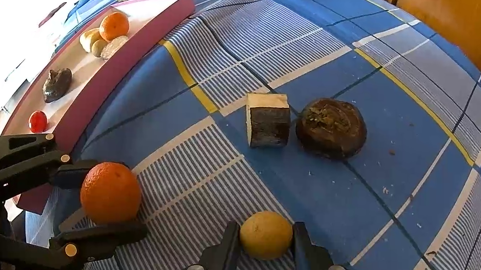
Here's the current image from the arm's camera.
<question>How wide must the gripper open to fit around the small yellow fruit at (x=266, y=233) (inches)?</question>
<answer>It's about 1.0 in across.</answer>
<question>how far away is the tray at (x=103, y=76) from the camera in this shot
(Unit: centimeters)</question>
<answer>The camera is 14.9 cm from the tray at (x=103, y=76).</answer>
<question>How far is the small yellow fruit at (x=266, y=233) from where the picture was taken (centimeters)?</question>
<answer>Roughly 10.3 cm from the viewpoint.</answer>
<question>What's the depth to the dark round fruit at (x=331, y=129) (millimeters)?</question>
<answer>About 127 mm.</answer>
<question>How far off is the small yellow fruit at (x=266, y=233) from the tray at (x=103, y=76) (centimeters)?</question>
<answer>~19.1 cm</answer>
